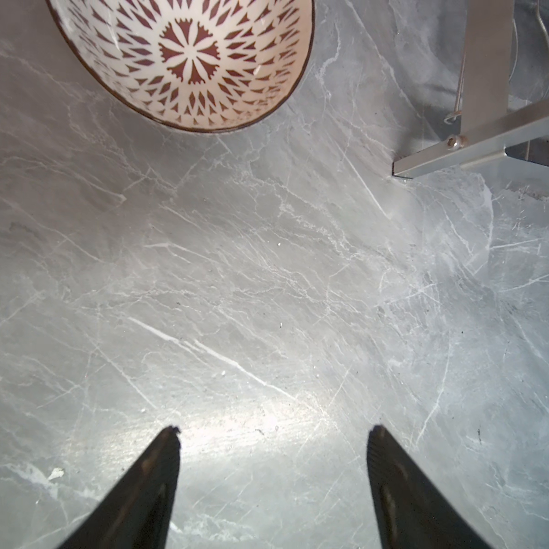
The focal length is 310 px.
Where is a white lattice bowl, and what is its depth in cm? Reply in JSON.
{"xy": [204, 63], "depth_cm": 17.8}
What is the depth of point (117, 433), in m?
0.18
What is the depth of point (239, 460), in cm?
21.0
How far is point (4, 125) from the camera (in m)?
0.16
